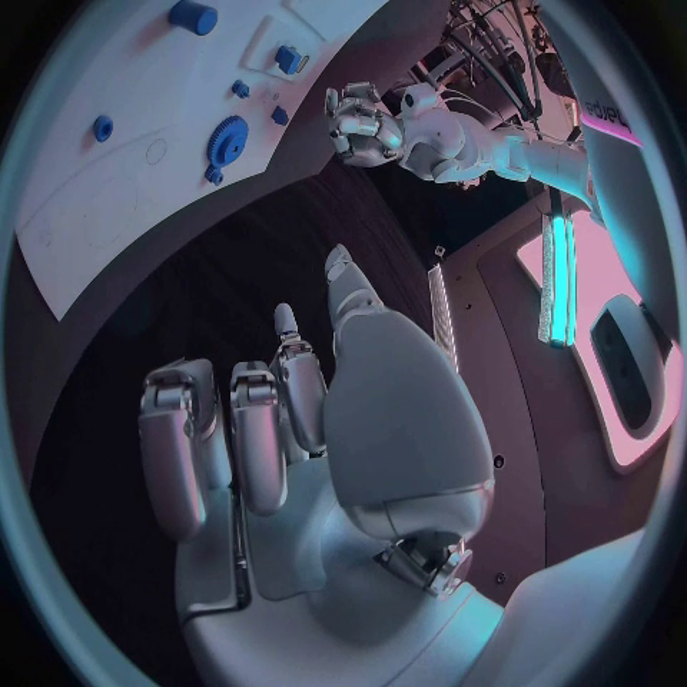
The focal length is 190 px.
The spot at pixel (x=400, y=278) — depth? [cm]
I'd say 173.4 centimeters.
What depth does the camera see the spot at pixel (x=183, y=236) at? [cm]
24.2 centimeters, roughly.
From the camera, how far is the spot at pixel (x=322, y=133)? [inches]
Depth: 15.9 inches.
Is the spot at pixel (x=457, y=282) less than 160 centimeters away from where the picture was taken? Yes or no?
No
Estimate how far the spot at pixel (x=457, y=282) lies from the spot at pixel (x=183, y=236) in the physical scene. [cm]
Somewhere around 255.6 centimeters.
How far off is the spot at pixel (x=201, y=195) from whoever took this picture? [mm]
I'd say 207 millimeters.
